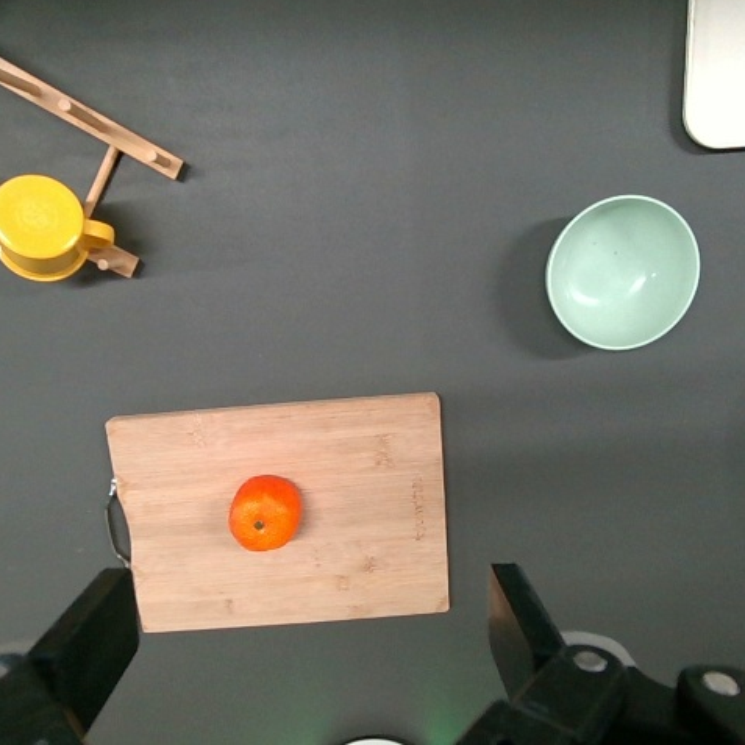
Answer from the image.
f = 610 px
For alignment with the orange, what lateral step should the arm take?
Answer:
71 millimetres left to line up with the orange.
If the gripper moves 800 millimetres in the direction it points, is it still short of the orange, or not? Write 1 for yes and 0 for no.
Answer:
0
